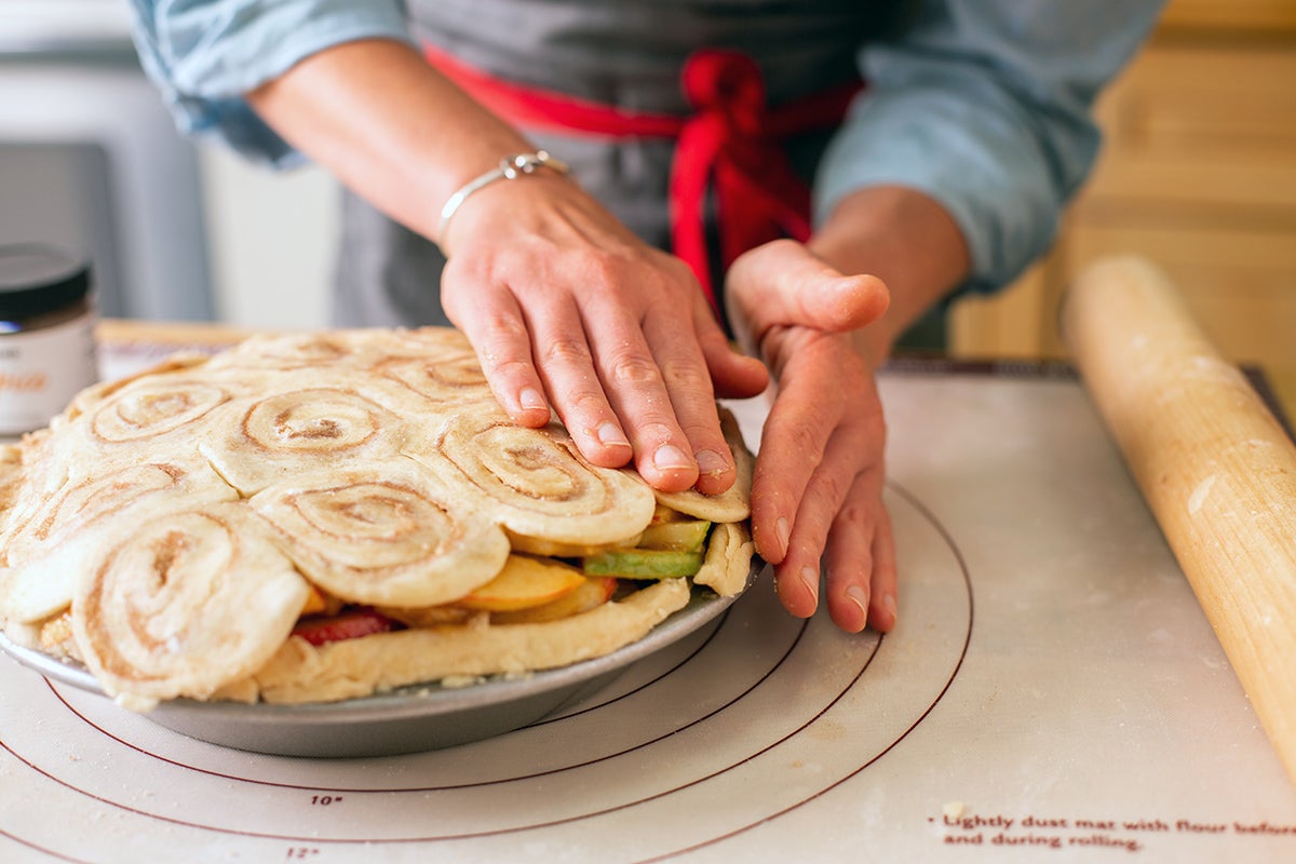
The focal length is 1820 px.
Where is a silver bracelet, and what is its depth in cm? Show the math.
Location: (499, 174)
Edge pixels: (441, 212), (547, 153)
Size in pixels = √((547 - 441)² + (212 - 153)²) = 121 px
Real size ≈ 5.0 cm
Distance from the camera = focal length · real size / size in pixels = 1820 · 5.0 / 121 = 75.2 cm
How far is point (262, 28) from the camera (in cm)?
79.4
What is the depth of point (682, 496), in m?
0.61
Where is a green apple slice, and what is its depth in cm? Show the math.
Location: (643, 564)
Edge pixels: (581, 564), (701, 563)
Size in pixels = √((701 - 581)² + (564 - 563)²) = 120 px
Real size ≈ 3.9 cm
Distance from the camera = focal length · real size / size in pixels = 1820 · 3.9 / 120 = 59.1 cm
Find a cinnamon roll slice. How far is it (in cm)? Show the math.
Location: (385, 534)
Edge pixels: (253, 508), (507, 557)
Size in pixels = √((507 - 253)² + (557 - 508)²) = 259 px
Real size ≈ 8.0 cm
Distance from the camera = focal length · real size / size in pixels = 1820 · 8.0 / 259 = 56.2 cm
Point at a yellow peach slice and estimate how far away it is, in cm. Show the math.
Location: (524, 584)
Edge pixels: (458, 602), (579, 571)
Size in pixels = √((579 - 458)² + (602 - 571)²) = 125 px
Real size ≈ 3.9 cm
Distance from the camera = focal length · real size / size in pixels = 1820 · 3.9 / 125 = 56.8 cm
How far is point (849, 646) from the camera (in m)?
0.67
